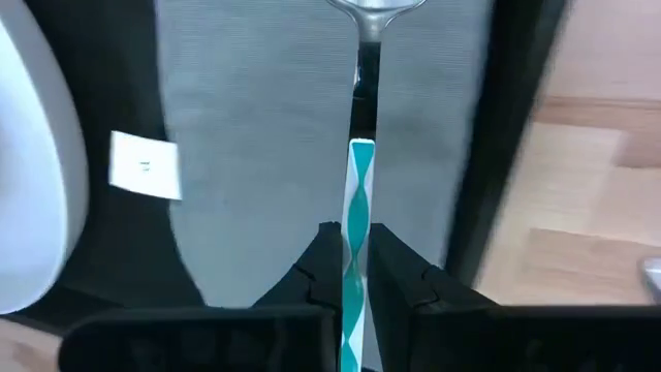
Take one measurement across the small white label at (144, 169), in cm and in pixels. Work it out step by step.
Physical size: about 2.6 cm
Edge pixels: (139, 193), (151, 139)
Size in pixels = sqrt((151 - 139)^2 + (193 - 139)^2) = 55 px
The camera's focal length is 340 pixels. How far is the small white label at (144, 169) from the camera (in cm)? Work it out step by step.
Distance from the camera = focal length * physical size / size in pixels = 340 * 2.6 / 55 = 16.1 cm
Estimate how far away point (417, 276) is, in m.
0.071
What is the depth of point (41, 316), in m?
0.222
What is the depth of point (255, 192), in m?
0.150
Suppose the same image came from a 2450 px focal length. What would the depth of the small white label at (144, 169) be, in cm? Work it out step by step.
Distance from the camera = focal length * physical size / size in pixels = 2450 * 2.6 / 55 = 115.8 cm
